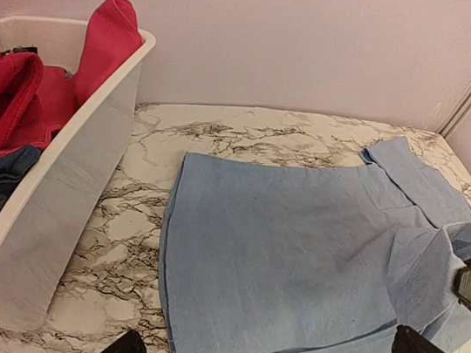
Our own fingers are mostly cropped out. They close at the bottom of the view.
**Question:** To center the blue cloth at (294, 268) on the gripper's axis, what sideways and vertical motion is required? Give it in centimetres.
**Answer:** Aligning the claw with the blue cloth at (294, 268) in the end effector's frame takes 3.2 centimetres to the right and 13.9 centimetres down.

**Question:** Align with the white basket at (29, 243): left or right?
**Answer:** That's left.

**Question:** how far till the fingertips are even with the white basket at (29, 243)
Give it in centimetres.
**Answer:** Looks like 6.8 centimetres.

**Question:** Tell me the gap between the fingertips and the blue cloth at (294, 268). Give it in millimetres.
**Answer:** 262 millimetres.

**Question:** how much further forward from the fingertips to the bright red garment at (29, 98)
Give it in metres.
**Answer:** I'd say 0.102 metres.

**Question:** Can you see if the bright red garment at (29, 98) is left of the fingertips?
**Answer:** Yes

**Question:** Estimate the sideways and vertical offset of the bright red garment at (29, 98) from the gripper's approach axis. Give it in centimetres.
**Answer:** The gripper should go 16.5 centimetres to the left and 8.6 centimetres up.

